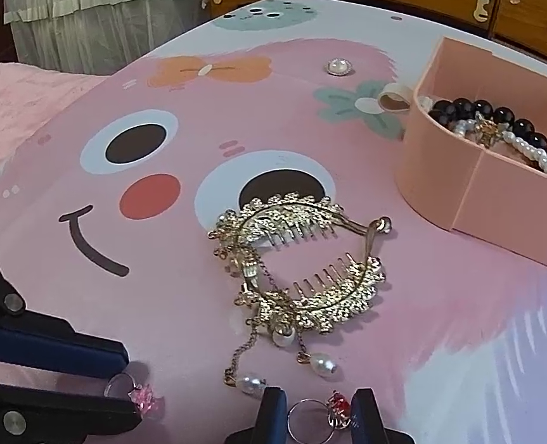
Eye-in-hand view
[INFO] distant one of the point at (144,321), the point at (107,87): The point at (107,87)
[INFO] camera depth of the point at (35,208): 0.210 m
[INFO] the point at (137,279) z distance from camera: 0.164 m
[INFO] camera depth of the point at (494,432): 0.105 m
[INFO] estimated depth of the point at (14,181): 0.236 m
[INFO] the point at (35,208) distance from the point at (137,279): 0.106 m
